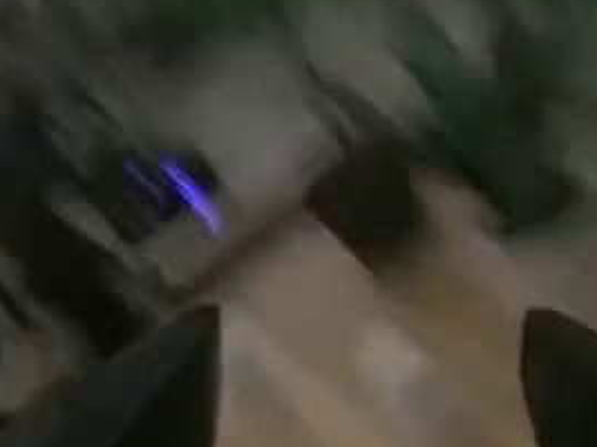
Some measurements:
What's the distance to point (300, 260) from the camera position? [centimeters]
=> 75 centimeters
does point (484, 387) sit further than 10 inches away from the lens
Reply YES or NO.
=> YES
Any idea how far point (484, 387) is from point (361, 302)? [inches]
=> 7 inches
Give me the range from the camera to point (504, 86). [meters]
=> 0.41 meters
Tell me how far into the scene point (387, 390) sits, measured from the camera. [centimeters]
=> 53 centimeters
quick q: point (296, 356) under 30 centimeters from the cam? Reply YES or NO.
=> NO
